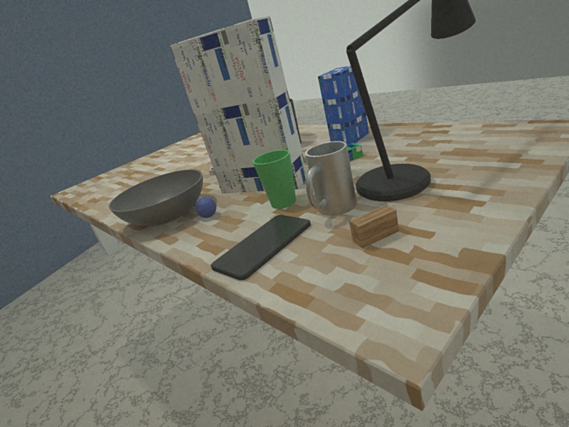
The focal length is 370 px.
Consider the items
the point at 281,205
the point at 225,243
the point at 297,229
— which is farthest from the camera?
the point at 281,205

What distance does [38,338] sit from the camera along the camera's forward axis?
1.999 meters

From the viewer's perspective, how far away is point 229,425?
1.252m

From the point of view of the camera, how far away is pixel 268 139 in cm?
69.1

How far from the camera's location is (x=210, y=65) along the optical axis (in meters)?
0.662

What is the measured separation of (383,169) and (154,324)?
159.6cm

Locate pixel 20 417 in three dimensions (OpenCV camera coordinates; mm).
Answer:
(-1100, 848, 1521)

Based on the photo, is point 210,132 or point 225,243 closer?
point 225,243

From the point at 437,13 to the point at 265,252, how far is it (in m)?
0.539

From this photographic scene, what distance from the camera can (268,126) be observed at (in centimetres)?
67.6

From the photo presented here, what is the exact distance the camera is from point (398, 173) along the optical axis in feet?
2.048

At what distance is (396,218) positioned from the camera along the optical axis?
0.489m

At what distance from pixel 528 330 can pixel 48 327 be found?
235.1 centimetres

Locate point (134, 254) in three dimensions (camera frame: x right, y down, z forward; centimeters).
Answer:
(-108.1, 29.5, 263.9)

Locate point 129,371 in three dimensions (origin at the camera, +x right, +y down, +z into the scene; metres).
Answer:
(-0.682, 0.691, 1.603)

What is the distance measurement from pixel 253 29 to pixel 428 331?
0.520m

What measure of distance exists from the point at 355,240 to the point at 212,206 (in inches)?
12.02

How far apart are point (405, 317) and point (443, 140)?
51.6 cm

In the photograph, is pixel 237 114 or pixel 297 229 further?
pixel 237 114

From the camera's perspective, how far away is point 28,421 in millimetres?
1490

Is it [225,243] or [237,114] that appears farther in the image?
[237,114]

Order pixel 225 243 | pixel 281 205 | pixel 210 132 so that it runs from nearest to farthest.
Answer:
pixel 225 243
pixel 281 205
pixel 210 132

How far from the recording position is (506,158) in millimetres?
613
